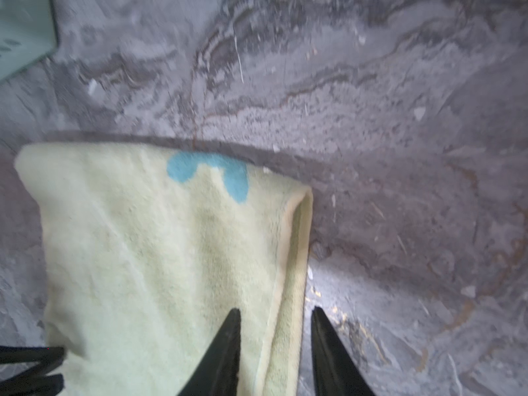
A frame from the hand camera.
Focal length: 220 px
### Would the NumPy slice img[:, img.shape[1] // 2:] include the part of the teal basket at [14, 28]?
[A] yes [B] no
B

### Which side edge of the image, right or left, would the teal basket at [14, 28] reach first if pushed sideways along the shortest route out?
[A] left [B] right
A

